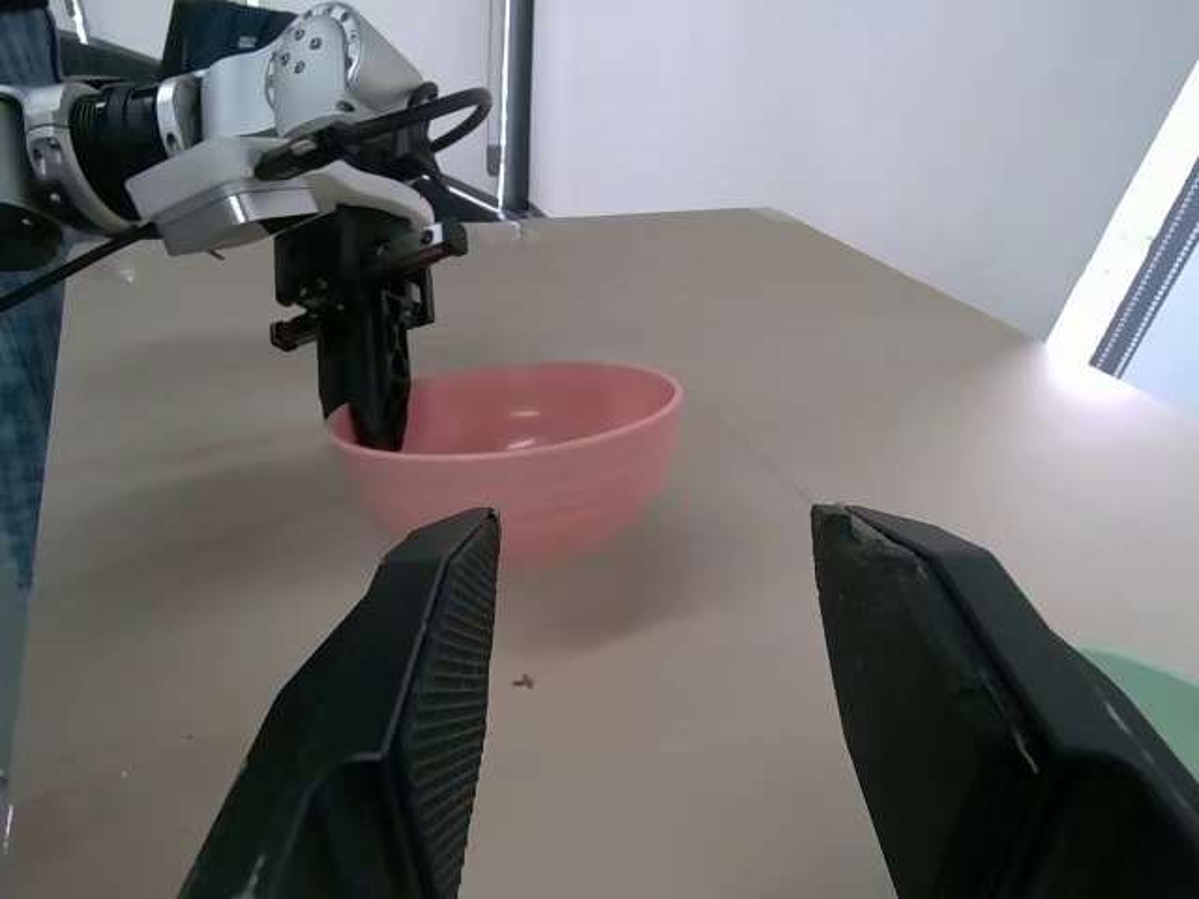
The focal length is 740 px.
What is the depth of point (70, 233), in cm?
35.0
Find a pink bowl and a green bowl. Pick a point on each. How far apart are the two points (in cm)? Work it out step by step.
Pink bowl: at (592, 444), depth ≈ 27.1 cm
Green bowl: at (1164, 693), depth ≈ 27.0 cm
Offset in the image plane ≈ 23.2 cm
Depth offset = 27.1 − 27.0 = 0.1 cm
Distance = √(offset in the image plane² + depth offset²) = √(23.2² + 0.1²) = 23.2 cm
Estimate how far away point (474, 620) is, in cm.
8.3
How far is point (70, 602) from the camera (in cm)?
32.0
